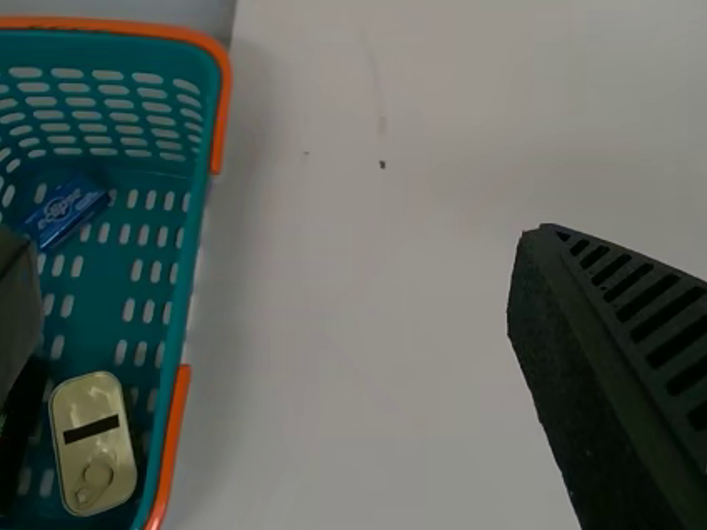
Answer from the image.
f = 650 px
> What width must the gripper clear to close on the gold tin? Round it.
I'd put it at 6 cm.
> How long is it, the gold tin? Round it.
Looks like 10 cm.
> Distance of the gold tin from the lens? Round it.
49 cm from the camera.
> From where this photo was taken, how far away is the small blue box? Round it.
Roughly 60 cm from the viewpoint.
